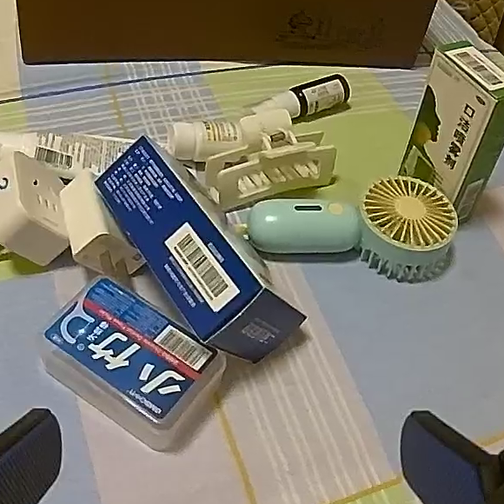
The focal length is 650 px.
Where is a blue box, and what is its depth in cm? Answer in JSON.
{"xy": [194, 249], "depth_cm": 31.5}
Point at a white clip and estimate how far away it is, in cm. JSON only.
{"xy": [275, 167], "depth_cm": 41.7}
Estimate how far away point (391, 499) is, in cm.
31.1
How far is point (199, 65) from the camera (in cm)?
52.2
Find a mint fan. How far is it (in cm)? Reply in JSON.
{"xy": [409, 229], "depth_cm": 38.1}
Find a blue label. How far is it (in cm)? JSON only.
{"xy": [133, 375], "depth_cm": 30.6}
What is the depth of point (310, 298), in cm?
38.5
